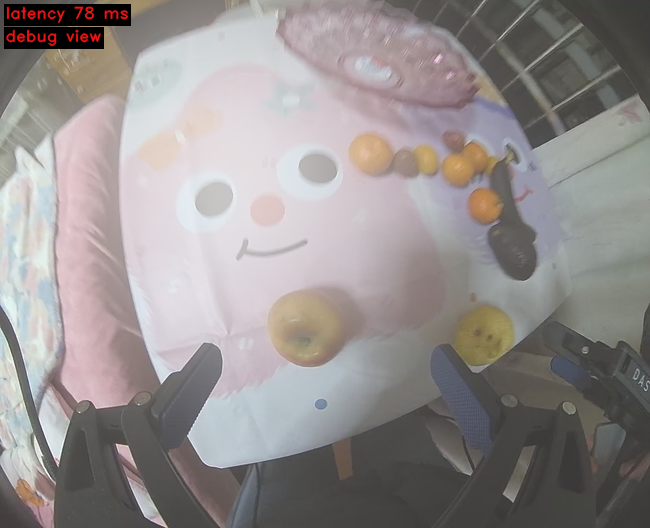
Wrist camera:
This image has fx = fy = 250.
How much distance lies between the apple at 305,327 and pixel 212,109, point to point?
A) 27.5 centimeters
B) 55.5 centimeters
A
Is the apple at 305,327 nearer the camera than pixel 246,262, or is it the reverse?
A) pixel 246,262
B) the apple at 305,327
B
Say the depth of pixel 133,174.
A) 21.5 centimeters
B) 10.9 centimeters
A
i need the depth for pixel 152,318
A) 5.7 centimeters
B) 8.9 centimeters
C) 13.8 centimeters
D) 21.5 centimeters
D
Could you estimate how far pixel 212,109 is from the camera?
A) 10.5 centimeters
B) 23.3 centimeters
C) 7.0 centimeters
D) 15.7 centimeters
B
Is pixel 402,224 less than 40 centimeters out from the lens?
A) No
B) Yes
B
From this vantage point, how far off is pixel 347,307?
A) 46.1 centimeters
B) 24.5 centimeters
B
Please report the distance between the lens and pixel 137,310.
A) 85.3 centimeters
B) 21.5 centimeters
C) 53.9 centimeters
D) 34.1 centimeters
B
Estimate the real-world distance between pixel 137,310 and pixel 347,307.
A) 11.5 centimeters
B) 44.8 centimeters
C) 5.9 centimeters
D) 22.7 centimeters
D
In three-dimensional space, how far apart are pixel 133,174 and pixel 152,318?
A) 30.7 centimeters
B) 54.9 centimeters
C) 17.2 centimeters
C
